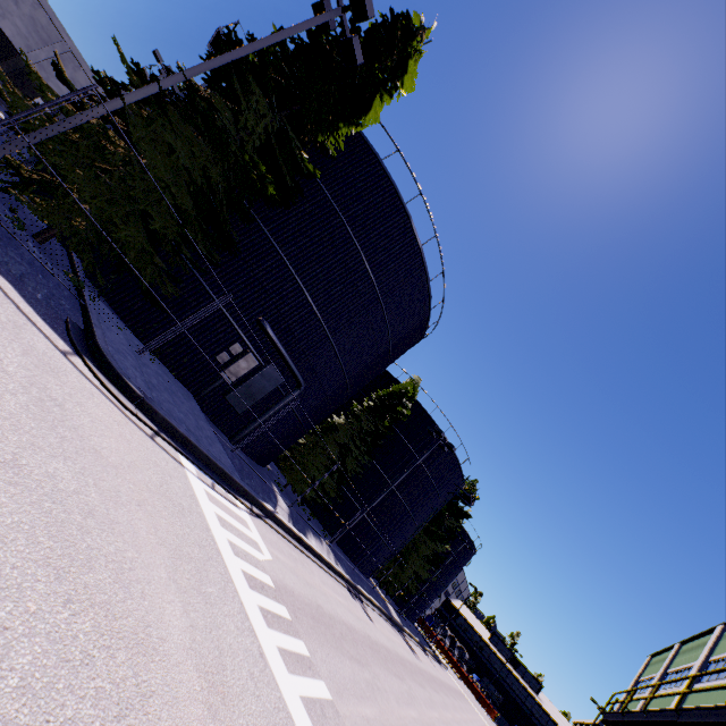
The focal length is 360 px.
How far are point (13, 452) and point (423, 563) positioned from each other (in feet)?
142

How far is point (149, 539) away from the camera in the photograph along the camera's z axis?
170 inches

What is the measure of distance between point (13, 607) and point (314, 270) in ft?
45.6

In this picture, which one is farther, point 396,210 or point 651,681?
point 651,681

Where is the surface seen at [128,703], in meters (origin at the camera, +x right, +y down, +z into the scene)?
(-1.64, 2.39, 2.55)

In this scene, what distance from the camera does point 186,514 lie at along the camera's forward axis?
19.3ft

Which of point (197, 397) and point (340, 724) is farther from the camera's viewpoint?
point (197, 397)

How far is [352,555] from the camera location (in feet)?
93.3

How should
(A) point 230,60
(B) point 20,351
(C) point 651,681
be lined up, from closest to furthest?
(B) point 20,351 → (A) point 230,60 → (C) point 651,681

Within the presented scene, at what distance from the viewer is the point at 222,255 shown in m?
13.7

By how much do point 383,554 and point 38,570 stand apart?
32056 millimetres

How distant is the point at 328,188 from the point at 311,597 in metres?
14.5

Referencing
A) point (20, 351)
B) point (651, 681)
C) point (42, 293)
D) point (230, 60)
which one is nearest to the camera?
point (20, 351)

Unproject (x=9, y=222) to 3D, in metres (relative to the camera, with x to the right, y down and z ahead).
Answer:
(-8.04, -3.19, 8.26)

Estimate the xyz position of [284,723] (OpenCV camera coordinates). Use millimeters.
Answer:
(-897, 4097, 4129)

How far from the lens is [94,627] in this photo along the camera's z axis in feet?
9.00

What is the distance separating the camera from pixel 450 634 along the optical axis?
220ft

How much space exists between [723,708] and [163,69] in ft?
117

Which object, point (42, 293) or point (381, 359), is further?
point (381, 359)

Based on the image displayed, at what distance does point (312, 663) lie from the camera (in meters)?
6.23

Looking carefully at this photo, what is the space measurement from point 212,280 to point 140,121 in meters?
5.43

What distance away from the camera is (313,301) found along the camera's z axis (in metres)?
15.4

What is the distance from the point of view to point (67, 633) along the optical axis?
2.51 metres
